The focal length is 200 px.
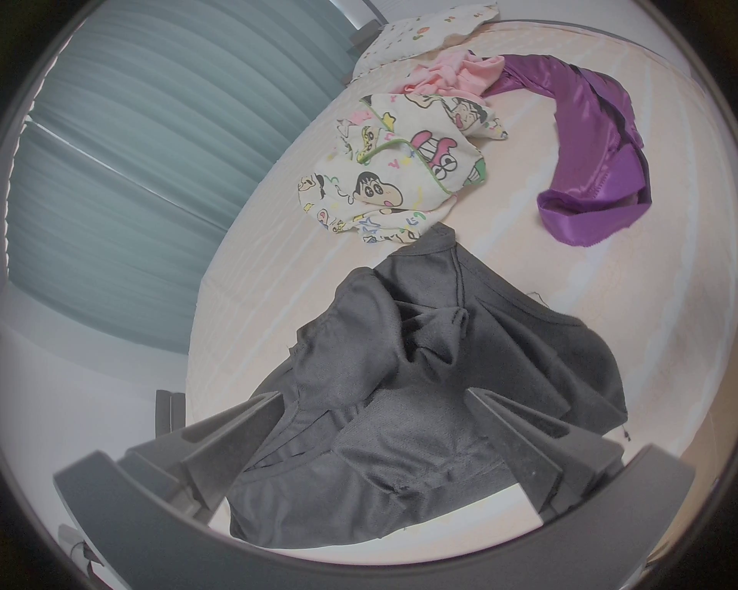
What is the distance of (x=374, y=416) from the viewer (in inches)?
5.90

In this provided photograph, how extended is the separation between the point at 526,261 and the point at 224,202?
1675 mm

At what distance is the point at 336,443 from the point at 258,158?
157.5 cm

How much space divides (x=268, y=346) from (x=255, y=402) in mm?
249

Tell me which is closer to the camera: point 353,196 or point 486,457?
point 486,457

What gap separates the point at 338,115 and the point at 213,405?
996mm

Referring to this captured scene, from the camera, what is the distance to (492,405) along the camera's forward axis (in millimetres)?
67

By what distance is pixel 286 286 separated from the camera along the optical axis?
314mm

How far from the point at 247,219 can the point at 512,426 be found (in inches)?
38.58

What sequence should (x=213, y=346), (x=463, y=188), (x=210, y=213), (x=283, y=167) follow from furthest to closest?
(x=210, y=213), (x=283, y=167), (x=213, y=346), (x=463, y=188)

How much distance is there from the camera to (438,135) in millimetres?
126

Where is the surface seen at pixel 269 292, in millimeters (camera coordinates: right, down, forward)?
(-185, -5, 348)

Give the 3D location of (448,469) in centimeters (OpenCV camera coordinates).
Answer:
(5.1, 11.2, 9.7)

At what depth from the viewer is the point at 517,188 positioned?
143 mm

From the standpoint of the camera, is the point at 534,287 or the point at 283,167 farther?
the point at 283,167

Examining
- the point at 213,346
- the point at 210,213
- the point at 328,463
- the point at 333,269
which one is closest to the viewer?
the point at 328,463

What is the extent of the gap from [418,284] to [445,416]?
10.5 centimetres

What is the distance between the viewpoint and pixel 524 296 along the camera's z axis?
0.392 ft

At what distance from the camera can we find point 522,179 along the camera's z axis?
5.58 inches

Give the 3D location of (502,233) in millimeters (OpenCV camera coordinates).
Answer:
(111, -51, 143)

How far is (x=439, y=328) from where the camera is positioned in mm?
132

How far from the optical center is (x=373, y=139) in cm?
16.4

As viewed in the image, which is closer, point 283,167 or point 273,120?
point 283,167
